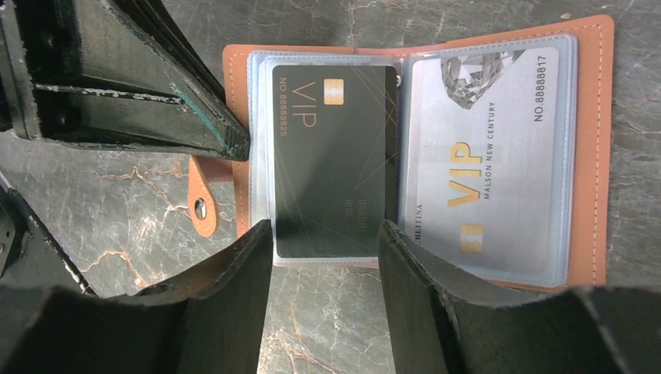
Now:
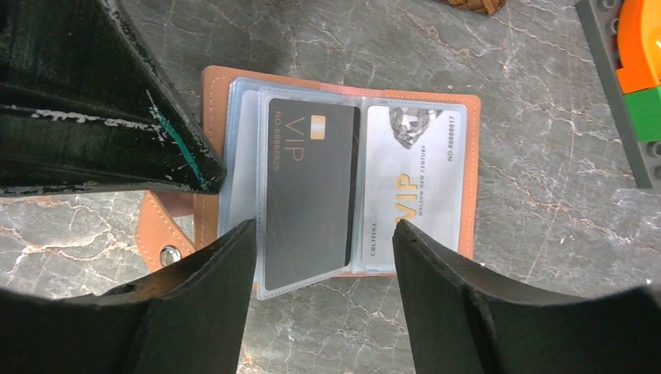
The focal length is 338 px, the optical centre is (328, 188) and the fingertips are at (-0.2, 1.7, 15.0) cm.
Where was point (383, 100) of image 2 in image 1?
[438, 52]
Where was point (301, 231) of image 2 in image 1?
[319, 205]
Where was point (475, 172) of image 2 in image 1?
[605, 137]
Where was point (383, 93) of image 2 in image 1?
[446, 45]
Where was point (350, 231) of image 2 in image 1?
[396, 211]
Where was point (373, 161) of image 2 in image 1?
[419, 128]
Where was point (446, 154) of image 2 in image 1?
[531, 112]
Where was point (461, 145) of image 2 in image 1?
[560, 96]
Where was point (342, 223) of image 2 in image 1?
[377, 201]
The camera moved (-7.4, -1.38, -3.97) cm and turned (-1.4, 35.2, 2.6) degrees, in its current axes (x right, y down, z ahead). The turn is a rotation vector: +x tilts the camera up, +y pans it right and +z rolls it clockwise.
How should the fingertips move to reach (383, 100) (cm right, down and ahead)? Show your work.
Match in image 1: (438, 52)
Lens distortion: small
Corrected for the turn = (438, 52) rotated by (1.4, -35.2, -2.6) degrees = (217, 42)
Parallax in x = 217 - 383 = -166 px
Pixels from centre = 217 - 328 = -111 px
Depth = (focal length * move right - pixels from centre * move ahead) / parallax = (338 * (-7.4) - (-111) * (-3.97)) / (-166) = (-2501.2 - 440.67) / (-166) = -2941.87 / (-166) = 17.7 cm
Right of the camera = (x - centre x) * depth / focal length = (383 - 328) * 17.7 / 338 = 2.9 cm
Down from the camera = (y - centre y) * depth / focal length = (100 - 188) * 17.7 / 338 = -4.6 cm
From the fingertips = (right, down, depth) - fingertips = (2.9, -4.6, 17.7) - (-0.2, 1.7, 15.0) = (3.1, -6.3, 2.7) cm
Would the fingertips close on that exact spot? no
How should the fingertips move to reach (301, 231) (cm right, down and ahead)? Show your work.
Match in image 1: (319, 205)
Lens distortion: small
Corrected for the turn = (319, 205) rotated by (1.4, -35.2, -2.6) degrees = (77, 206)
Parallax in x = 77 - 301 = -224 px
Pixels from centre = 77 - 328 = -251 px
Depth = (focal length * move right - pixels from centre * move ahead) / parallax = (338 * (-7.4) - (-251) * (-3.97)) / (-224) = (-2501.2 - 996.47) / (-224) = -3497.67 / (-224) = 15.6 cm
Right of the camera = (x - centre x) * depth / focal length = (301 - 328) * 15.6 / 338 = -1.2 cm
Down from the camera = (y - centre y) * depth / focal length = (231 - 188) * 15.6 / 338 = 2.0 cm
From the fingertips = (right, down, depth) - fingertips = (-1.2, 2.0, 15.6) - (-0.2, 1.7, 15.0) = (-1.0, 0.3, 0.6) cm
Would the fingertips close on that exact spot? yes
